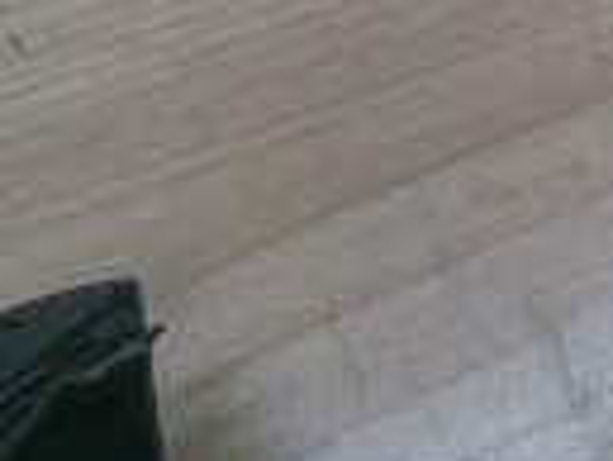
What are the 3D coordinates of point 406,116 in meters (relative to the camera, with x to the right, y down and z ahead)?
(0.011, -0.013, 0.116)

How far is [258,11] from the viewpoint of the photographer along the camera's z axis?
0.13 m

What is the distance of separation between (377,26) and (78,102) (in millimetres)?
35

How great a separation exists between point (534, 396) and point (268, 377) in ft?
0.09

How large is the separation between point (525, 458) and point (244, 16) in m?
0.06

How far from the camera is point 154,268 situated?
114 mm

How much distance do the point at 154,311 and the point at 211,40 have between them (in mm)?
34

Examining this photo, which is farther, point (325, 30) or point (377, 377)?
point (325, 30)

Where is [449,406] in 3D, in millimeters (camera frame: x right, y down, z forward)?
(14, 17, 99)

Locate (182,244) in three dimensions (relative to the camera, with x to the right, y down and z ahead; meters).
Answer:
(-0.012, 0.002, 0.114)

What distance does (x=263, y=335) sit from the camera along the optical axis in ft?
0.35

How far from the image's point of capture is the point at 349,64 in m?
0.12

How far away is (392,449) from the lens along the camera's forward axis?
99 millimetres

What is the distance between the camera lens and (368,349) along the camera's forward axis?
0.341ft

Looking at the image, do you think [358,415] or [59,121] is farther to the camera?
[59,121]

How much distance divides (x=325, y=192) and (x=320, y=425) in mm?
26

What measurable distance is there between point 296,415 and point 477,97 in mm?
40

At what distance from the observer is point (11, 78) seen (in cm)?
12.9

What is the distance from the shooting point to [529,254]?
0.10 meters

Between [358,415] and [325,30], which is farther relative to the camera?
[325,30]

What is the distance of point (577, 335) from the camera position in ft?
0.33
